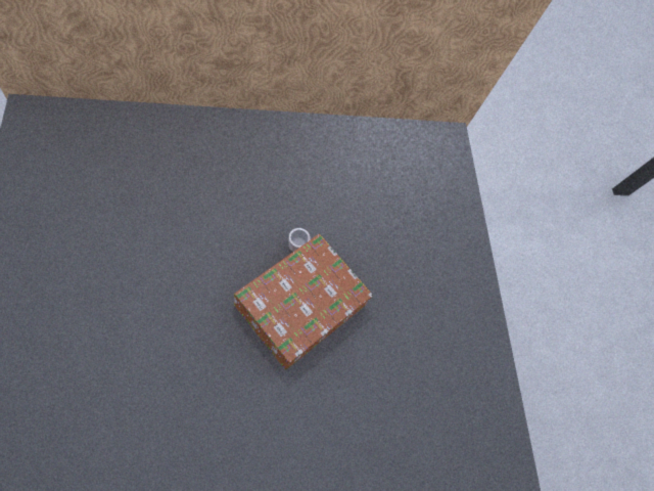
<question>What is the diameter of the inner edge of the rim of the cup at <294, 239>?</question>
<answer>0.038 metres</answer>
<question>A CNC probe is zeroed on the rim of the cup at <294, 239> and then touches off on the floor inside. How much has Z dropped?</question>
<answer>0.031 metres</answer>
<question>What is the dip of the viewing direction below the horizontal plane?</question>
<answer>64°</answer>
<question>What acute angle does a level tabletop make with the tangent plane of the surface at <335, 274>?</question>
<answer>0°</answer>
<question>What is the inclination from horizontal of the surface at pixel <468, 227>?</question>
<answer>0°</answer>
